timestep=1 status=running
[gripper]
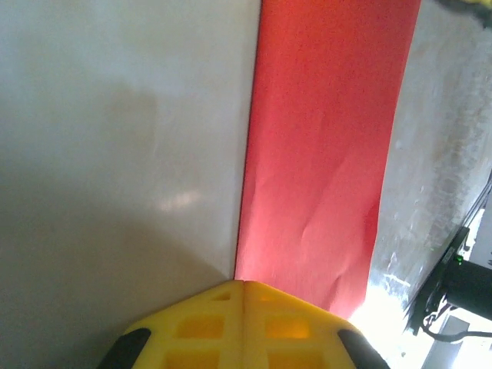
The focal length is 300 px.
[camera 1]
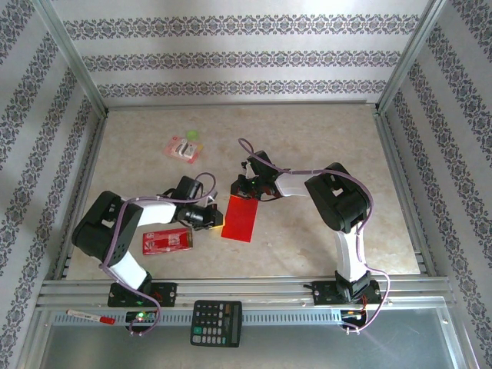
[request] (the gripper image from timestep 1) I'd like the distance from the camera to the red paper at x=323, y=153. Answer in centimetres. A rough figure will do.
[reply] ~11 cm.
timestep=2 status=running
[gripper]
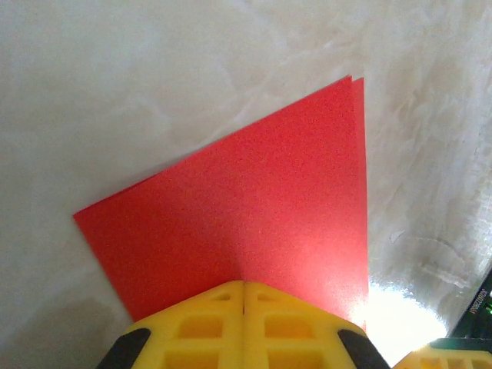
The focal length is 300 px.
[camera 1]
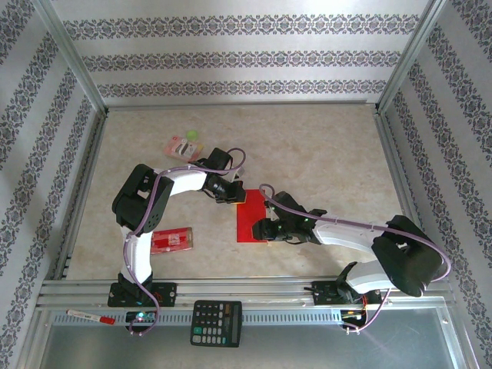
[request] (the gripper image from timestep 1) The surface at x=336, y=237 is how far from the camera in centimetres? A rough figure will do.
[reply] ~13 cm.
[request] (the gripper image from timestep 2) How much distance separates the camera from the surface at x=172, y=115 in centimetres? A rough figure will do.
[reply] ~7 cm.
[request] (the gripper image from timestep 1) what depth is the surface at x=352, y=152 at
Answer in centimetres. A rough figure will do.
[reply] ~12 cm.
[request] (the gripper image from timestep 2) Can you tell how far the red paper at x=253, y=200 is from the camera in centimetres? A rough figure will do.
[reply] ~9 cm.
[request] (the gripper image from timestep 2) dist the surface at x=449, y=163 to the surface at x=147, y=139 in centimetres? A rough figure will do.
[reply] ~19 cm.
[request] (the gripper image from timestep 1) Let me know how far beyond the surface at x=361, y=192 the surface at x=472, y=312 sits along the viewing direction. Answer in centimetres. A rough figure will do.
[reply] ~23 cm.
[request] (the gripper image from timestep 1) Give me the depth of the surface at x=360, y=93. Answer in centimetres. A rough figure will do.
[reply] ~11 cm.
